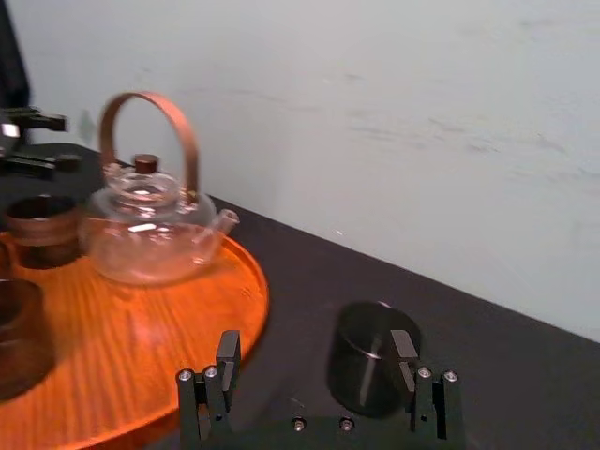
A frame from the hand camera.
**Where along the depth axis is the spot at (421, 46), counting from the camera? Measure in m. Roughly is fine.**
0.40 m.

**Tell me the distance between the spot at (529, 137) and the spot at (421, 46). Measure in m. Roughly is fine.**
0.15 m.

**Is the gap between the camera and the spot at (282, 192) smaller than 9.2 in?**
Nope.

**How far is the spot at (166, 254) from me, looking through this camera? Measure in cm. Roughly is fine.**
37 cm.

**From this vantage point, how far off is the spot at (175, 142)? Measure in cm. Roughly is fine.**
67 cm.

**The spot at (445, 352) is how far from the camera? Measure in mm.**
347 mm.

